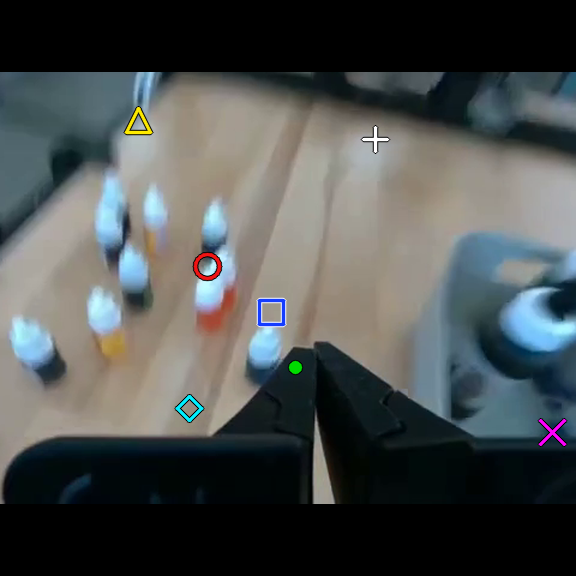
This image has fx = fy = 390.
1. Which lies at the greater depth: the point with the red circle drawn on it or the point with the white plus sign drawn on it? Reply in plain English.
Out of the point with the red circle drawn on it and the point with the white plus sign drawn on it, the one further from the camera is the point with the white plus sign drawn on it.
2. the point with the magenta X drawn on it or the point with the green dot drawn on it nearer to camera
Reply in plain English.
Of the point with the magenta X drawn on it and the point with the green dot drawn on it, the shallower in depth is the point with the green dot drawn on it.
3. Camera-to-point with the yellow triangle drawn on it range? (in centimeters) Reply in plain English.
Measured from the camera, the point with the yellow triangle drawn on it is 42.0 centimetres away.
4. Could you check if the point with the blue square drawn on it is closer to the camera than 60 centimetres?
Yes
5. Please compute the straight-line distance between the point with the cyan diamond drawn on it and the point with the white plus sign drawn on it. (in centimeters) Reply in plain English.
The point with the white plus sign drawn on it lies at a distance from the point with the cyan diamond drawn on it of about 38.0 centimetres.
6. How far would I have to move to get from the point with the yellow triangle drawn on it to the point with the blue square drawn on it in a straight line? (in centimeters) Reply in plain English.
In the real scene, the point with the yellow triangle drawn on it and the point with the blue square drawn on it are separated by 29.2 centimetres, point to point.
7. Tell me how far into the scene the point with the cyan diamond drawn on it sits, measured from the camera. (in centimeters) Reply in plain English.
Along the camera's viewing axis, the point with the cyan diamond drawn on it is 22.1 centimetres out.
